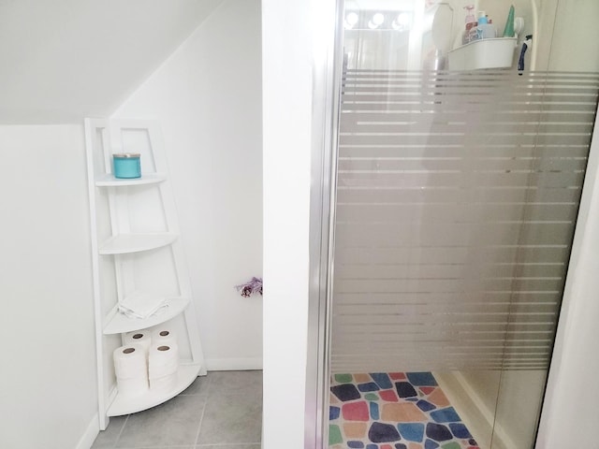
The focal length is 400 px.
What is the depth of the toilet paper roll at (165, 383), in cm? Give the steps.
Opposite edges: (149, 387), (177, 380)
Real size ≈ 13.8 cm
Apparent size = sqrt((177 - 149)^2 + (387 - 380)^2) = 29 px
Distance = focal length * real size / apparent size = 400 * 13.8 / 29 = 190.3 cm
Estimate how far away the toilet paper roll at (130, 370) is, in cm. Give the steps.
Opposite edges: (130, 345), (130, 395)
Real size ≈ 23.6 cm
Apparent size = 395 - 345 = 50 px
Distance = focal length * real size / apparent size = 400 * 23.6 / 50 = 188.8 cm
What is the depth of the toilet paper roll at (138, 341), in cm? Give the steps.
Opposite edges: (122, 341), (151, 341)
Real size ≈ 14.7 cm
Apparent size = 151 - 122 = 29 px
Distance = focal length * real size / apparent size = 400 * 14.7 / 29 = 202.8 cm
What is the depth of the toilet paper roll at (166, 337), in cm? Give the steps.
Opposite edges: (151, 341), (177, 342)
Real size ≈ 12.6 cm
Apparent size = sqrt((177 - 151)^2 + (342 - 341)^2) = 26 px
Distance = focal length * real size / apparent size = 400 * 12.6 / 26 = 193.8 cm
